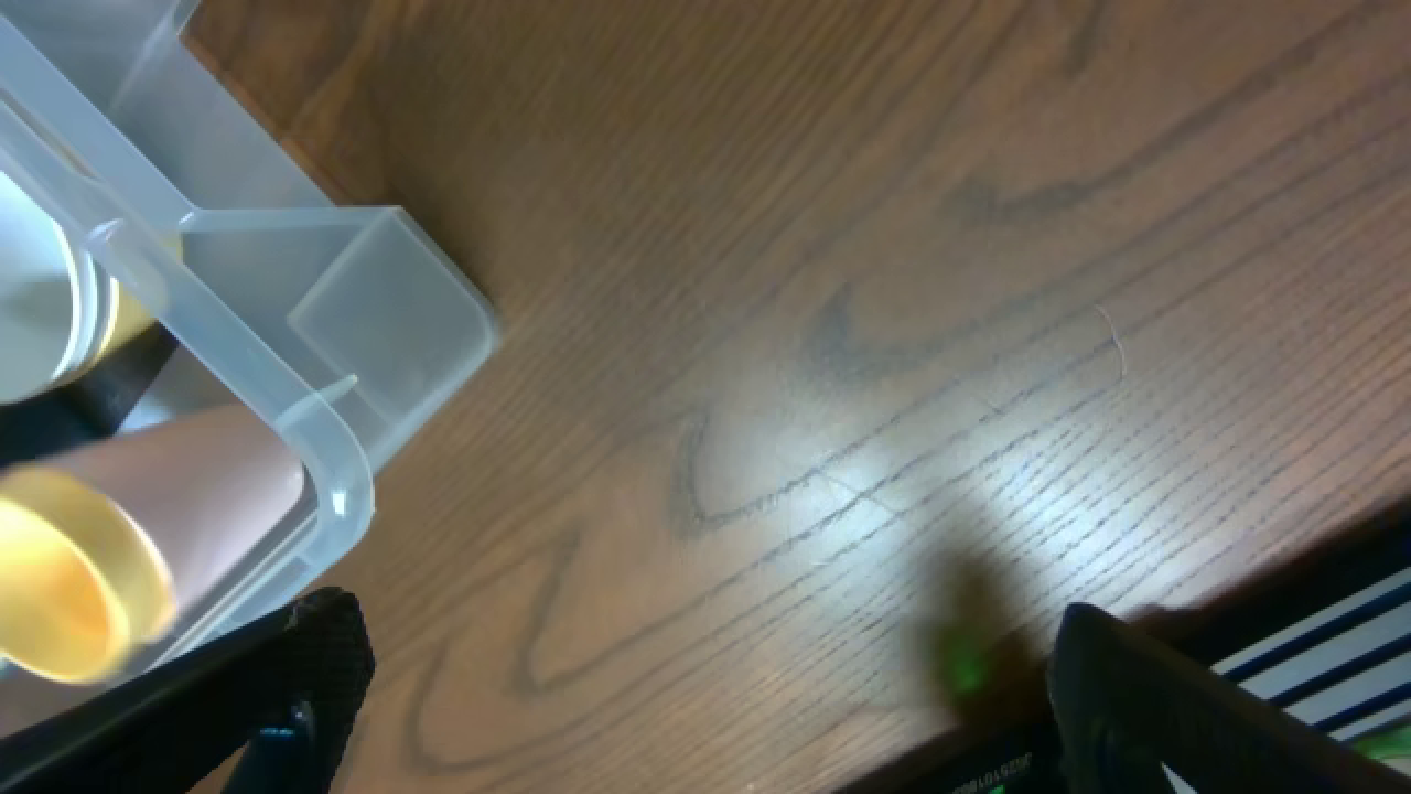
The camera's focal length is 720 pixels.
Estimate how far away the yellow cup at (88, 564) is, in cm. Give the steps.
Physical span ~ 5.9 cm
Edge pixels: (88, 488), (88, 680)
Span in pixels = 680 - 488 = 192 px
Depth = focal length * physical span / span in pixels = 720 * 5.9 / 192 = 22.1 cm
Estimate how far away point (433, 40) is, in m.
0.258
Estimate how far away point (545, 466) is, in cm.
31.6
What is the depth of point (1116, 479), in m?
0.276
